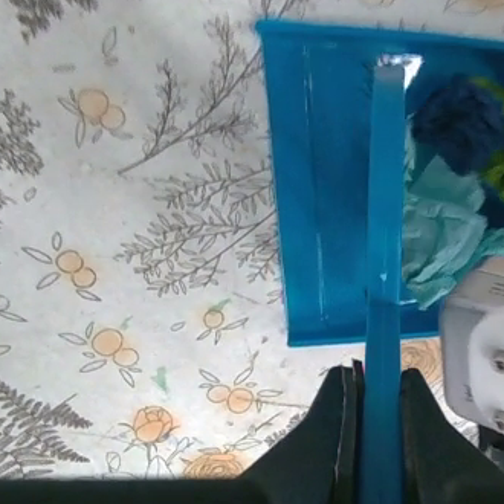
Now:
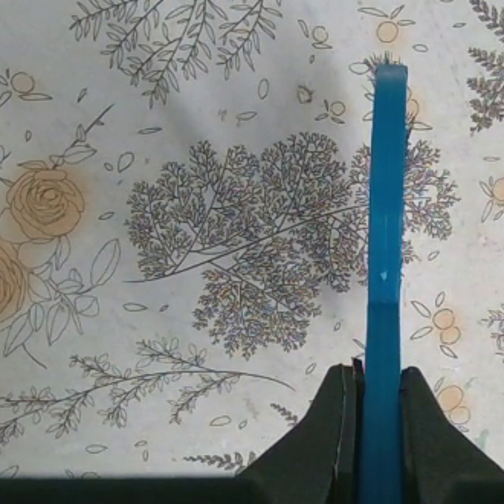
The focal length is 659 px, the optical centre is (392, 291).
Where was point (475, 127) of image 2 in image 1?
[28, 31]
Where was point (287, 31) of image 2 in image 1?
out of view
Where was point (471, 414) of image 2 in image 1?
[139, 354]
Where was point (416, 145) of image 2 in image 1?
out of view
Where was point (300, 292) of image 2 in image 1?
out of view
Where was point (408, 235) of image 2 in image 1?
out of view
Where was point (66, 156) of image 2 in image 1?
out of view
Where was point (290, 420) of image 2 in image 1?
out of view
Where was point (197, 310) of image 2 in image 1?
out of view
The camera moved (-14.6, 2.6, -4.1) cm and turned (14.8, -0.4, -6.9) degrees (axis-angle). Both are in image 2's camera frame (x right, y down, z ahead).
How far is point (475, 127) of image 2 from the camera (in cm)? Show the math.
In image 1: (28, 31)
Lens distortion: small
With the camera's turn undone = (28, 31) rotated by (-14.8, 0.4, 6.9) degrees = (81, 176)
Parallax in x = 81 - 475 = -394 px
Pixels from centre = 81 - 392 = -311 px
Depth = (focal length * move right - pixels from centre * move ahead) / parallax = (659 * (-14.6) - (-311) * (-4.1)) / (-394) = (-9621.4 - 1275.1) / (-394) = -10896.5 / (-394) = 27.7 cm
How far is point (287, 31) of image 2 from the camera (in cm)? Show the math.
In image 1: out of view, so can't triangulate
Depth by eye ≈ 25.2 cm
